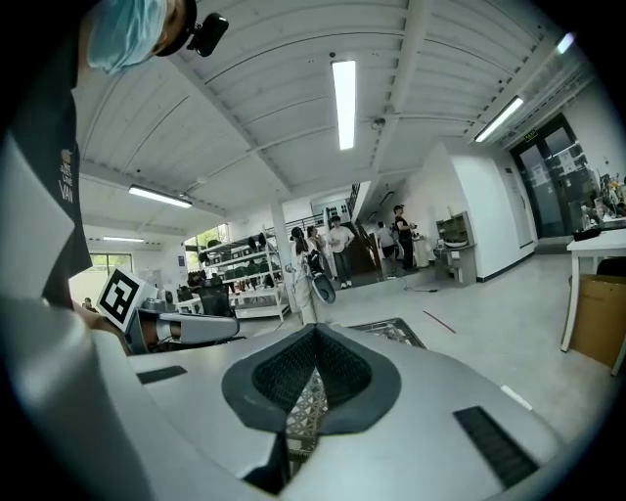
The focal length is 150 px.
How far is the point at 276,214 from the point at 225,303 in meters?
2.203

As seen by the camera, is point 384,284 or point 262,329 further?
point 384,284

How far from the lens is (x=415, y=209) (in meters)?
3.637

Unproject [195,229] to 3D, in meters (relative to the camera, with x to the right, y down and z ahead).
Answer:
(-3.828, -0.703, 3.884)

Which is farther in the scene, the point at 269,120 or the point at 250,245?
the point at 250,245

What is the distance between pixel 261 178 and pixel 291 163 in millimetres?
694

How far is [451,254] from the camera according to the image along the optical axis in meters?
2.236

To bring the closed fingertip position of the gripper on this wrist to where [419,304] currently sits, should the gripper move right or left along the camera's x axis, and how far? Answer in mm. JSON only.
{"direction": "right", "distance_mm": 1681}

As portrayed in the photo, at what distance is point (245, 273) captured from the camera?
2987 millimetres

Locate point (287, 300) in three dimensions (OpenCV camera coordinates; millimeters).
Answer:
(-685, 1173, 3370)

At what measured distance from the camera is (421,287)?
2728 mm

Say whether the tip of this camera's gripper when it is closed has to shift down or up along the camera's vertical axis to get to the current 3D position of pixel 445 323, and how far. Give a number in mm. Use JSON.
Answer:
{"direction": "down", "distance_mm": 797}

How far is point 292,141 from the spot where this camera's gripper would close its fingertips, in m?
2.596

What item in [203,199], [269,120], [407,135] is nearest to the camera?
[269,120]

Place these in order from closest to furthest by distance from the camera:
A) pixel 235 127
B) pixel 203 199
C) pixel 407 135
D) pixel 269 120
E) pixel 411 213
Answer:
pixel 235 127 < pixel 269 120 < pixel 407 135 < pixel 203 199 < pixel 411 213

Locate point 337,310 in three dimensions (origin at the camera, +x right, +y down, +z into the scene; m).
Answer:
(0.441, 1.184, 2.816)

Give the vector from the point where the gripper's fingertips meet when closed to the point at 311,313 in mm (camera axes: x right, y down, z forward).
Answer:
(-57, 859, 1964)

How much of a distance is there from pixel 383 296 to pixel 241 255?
3.194 metres

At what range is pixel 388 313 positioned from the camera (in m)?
2.091

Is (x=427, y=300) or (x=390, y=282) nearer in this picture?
(x=427, y=300)

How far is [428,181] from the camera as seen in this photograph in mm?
2766

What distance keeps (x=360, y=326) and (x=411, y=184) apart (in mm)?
4348

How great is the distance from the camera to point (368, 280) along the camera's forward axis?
355.5 cm

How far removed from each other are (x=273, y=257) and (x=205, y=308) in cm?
179.2

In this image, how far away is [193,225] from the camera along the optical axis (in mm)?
3756

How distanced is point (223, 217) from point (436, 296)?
5.097 metres

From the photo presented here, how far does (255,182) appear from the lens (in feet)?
9.143
